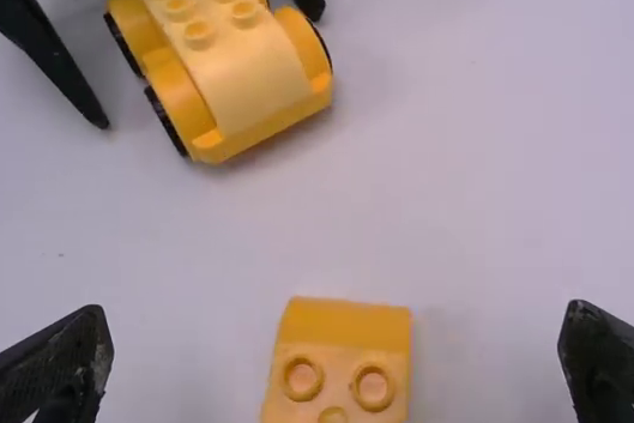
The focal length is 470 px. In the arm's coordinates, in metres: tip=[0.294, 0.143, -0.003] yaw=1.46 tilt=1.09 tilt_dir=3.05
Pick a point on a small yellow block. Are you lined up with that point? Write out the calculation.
Small yellow block: pixel (338, 345)
Spot straight below the gripper: (340, 350)
Gap right in the picture: about 0.000 m
Gap up in the picture: about 0.002 m
Picture right, in the arm's axes = (cos(yaw), sin(yaw)) = (cos(1.46), sin(1.46)) = (0.111, 0.994)
Picture up, in the arm's axes = (-sin(yaw), cos(yaw)) = (-0.994, 0.111)
Move = gap right * picture right + gap up * picture up = 0.000 * (0.111, 0.994) + 0.002 * (-0.994, 0.111) = (-0.002, 0.000) m
Target = tip + move = (0.294, 0.143) + (-0.002, 0.000) = (0.292, 0.143) m
Distance to move = sqrt((-0.002)^2 + 0.000^2) = 0.002 m
Lined up (within 0.02 m)? 0.002 < 0.02, so yes
